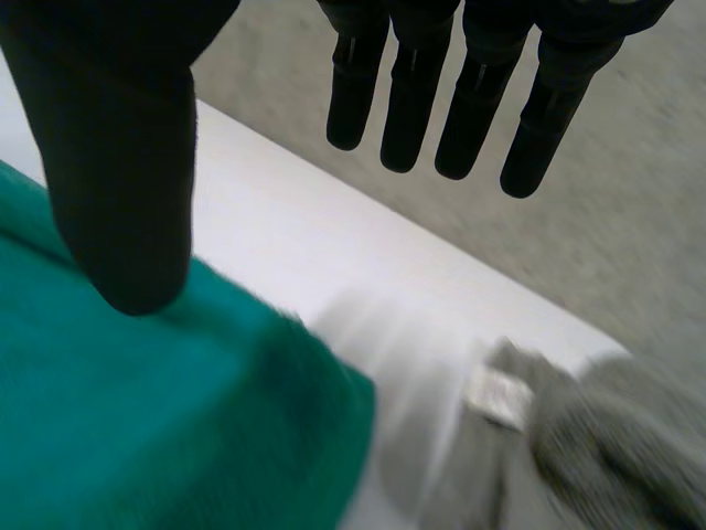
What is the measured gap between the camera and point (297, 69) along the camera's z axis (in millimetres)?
566

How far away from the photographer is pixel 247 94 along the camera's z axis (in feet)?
1.980

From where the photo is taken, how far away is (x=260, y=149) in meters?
0.552

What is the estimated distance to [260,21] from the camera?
56.6 centimetres

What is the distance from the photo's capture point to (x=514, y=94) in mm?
480

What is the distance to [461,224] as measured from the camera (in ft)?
1.812

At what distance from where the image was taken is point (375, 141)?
556 mm

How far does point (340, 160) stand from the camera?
0.582 m

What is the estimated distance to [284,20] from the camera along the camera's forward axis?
0.553 meters

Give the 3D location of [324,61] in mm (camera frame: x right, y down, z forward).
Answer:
(-31, -254, 550)

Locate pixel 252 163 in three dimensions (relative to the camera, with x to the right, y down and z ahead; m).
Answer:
(-0.115, -0.116, 0.517)
